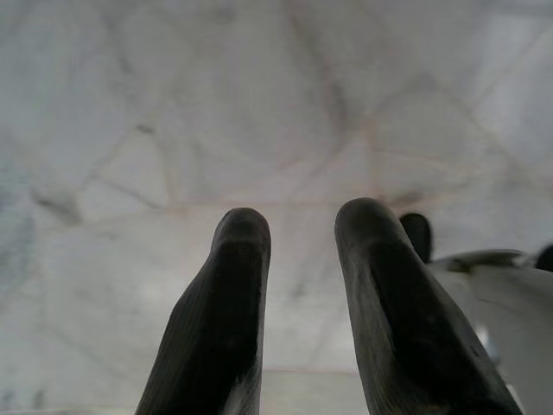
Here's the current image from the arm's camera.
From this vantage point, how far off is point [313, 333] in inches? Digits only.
26.0

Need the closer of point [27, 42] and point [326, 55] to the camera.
point [326, 55]

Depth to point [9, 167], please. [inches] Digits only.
32.1

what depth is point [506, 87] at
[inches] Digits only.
23.7

